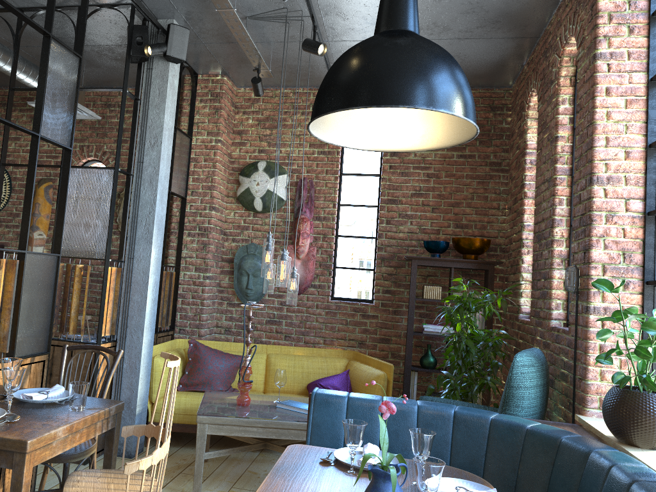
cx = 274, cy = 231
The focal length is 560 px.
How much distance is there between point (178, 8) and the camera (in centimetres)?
420

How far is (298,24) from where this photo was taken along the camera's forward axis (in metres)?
4.31

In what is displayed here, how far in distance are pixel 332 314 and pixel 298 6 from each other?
2792mm

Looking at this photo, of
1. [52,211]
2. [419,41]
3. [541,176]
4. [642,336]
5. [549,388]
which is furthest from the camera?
[52,211]

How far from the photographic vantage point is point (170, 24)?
13.7ft

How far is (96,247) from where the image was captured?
4.06 m

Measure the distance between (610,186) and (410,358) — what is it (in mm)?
2474

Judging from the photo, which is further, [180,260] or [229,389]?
[180,260]

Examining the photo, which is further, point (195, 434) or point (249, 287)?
point (249, 287)

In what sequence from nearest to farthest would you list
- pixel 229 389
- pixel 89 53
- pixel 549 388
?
pixel 549 388, pixel 229 389, pixel 89 53

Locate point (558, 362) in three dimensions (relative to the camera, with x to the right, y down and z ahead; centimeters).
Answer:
(164, 75, 325)

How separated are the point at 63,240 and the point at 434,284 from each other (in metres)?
3.25

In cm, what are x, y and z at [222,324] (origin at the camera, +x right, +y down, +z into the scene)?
(-51, 93, 562)

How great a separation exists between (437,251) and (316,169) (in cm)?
144

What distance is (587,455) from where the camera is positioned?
2170 millimetres

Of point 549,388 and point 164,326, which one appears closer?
point 549,388

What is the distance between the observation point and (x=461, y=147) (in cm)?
530

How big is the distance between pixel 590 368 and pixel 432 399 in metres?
1.16

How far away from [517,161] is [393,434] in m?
3.00

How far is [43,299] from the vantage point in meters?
3.36

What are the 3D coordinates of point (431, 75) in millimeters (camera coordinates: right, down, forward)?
(433, -430, 1559)

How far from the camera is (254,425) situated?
351cm

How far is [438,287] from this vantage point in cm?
491
